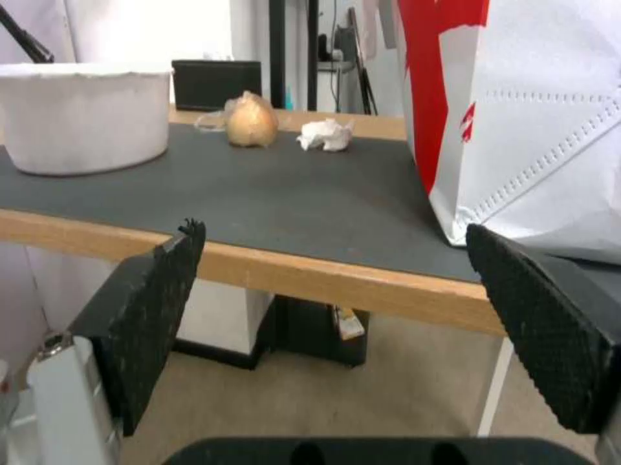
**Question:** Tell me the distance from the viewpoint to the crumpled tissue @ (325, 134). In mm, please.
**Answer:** Close to 523 mm.

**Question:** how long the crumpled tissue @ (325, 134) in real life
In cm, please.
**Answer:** My estimate is 9.3 cm.

